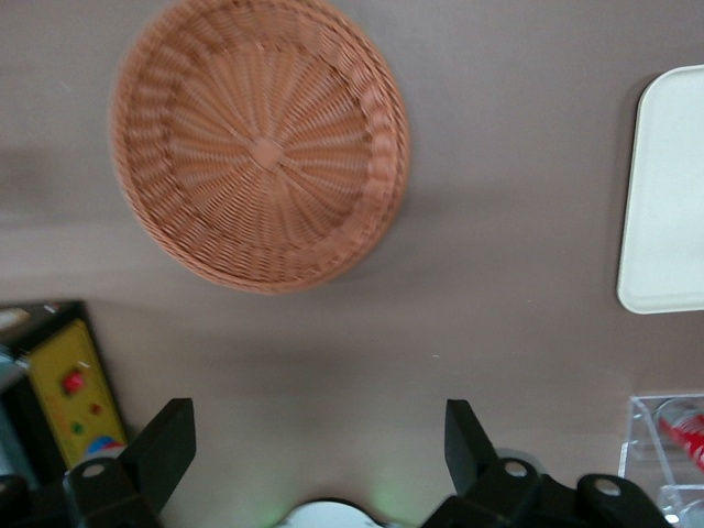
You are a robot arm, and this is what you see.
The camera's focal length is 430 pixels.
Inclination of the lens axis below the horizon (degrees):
70°
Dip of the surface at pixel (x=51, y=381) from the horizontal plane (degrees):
89°
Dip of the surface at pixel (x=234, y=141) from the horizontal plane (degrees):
2°
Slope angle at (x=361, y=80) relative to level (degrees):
51°
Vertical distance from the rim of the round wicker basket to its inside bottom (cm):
5.2 centimeters
